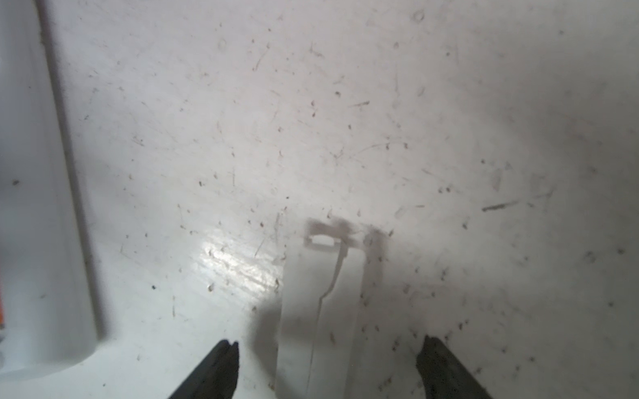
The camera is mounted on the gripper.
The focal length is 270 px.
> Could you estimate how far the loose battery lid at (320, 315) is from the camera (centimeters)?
10.3 cm
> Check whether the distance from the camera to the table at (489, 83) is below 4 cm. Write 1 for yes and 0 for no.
0
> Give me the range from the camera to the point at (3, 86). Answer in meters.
0.100 m
